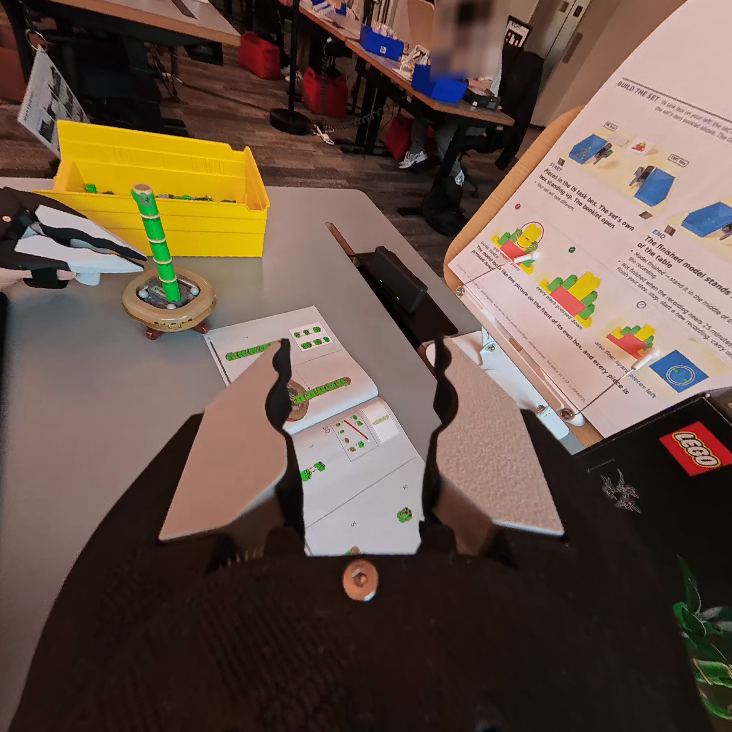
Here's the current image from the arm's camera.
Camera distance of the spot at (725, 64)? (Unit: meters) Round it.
Close to 0.26m.
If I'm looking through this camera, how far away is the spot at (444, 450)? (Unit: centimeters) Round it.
8cm or so.
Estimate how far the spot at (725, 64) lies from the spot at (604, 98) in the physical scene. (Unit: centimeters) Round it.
Close to 8cm.
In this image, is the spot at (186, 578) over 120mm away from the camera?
no
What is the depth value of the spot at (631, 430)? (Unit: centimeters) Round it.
The spot at (631, 430) sits about 21cm away.
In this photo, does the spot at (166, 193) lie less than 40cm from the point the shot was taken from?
no
